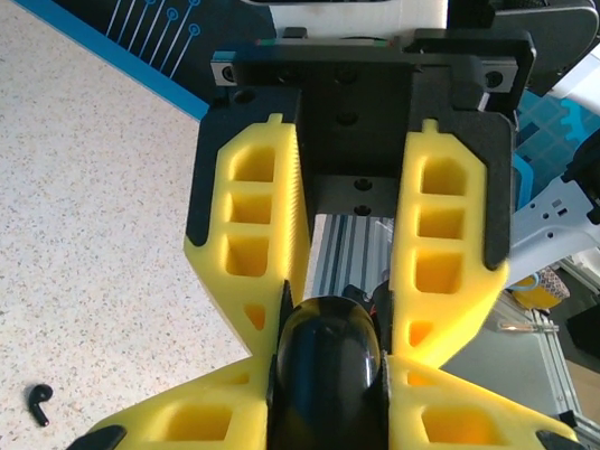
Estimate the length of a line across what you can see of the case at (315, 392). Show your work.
Physical span ≈ 2.0 cm
Endpoints: (268, 392), (384, 392)
Apparent span = 384 - 268 = 116 px
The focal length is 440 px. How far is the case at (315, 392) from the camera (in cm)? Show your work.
Distance from the camera = focal length · physical span / apparent span = 440 · 2.0 / 116 = 7.6 cm
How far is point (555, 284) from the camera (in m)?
0.927
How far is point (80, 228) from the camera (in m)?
0.456
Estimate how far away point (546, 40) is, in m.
0.187
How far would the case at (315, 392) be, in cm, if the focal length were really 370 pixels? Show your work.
Distance from the camera = focal length · physical span / apparent span = 370 · 2.0 / 116 = 6.4 cm
